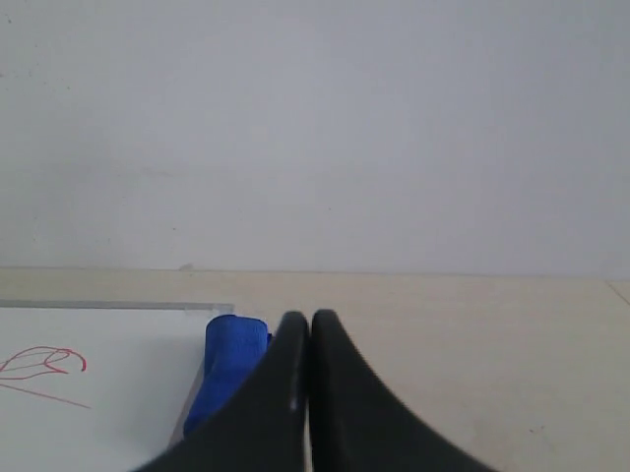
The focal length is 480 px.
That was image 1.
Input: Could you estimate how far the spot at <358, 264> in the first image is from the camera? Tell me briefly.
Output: Somewhere near 68.8 cm.
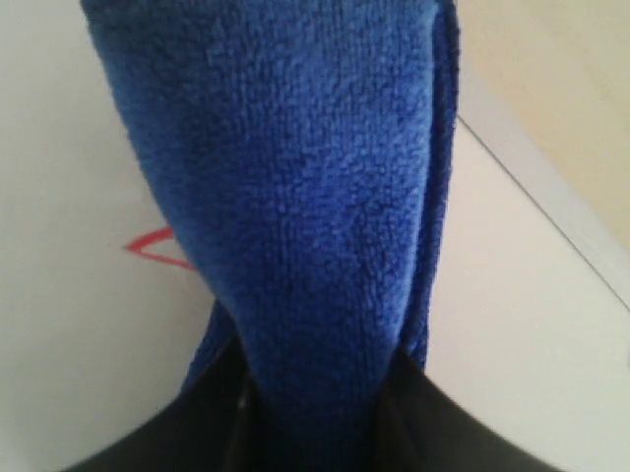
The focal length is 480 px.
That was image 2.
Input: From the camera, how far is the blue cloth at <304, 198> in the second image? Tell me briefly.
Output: Depth: 7.7 cm.
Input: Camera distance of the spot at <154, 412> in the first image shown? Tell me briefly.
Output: 43.9 cm or so.
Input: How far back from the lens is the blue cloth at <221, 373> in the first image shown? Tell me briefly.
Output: Roughly 43.2 cm.
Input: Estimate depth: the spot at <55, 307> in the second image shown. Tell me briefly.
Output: Approximately 11.8 cm.
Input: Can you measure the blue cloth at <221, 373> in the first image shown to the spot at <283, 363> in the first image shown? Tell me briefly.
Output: Estimated: 37.0 cm.
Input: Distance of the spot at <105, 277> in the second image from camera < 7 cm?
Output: No.
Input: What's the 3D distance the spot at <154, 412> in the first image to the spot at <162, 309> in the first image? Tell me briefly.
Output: roughly 17.8 cm
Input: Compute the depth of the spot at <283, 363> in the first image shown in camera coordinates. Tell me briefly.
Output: Close to 8.8 cm.
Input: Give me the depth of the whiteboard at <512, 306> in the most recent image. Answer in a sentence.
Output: The depth is 16.5 cm.
